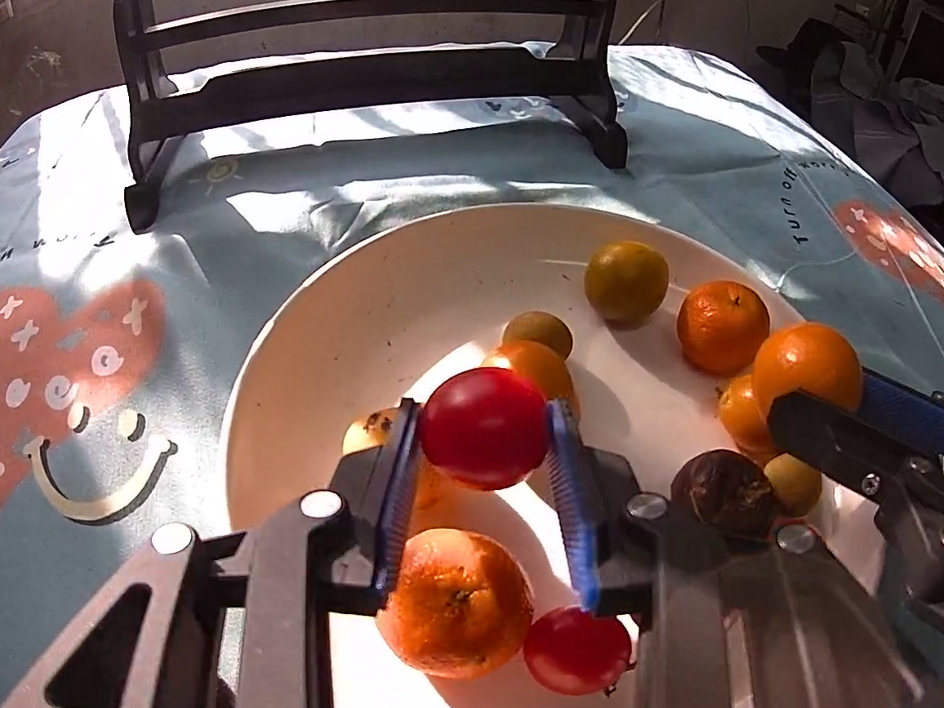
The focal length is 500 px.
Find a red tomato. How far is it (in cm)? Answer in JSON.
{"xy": [483, 429], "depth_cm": 10.5}
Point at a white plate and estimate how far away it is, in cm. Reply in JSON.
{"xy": [411, 308], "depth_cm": 22.5}
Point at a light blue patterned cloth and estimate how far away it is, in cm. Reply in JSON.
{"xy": [125, 297], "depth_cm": 22.0}
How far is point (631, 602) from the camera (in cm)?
6.5
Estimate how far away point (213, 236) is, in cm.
25.5
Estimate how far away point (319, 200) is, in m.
0.283
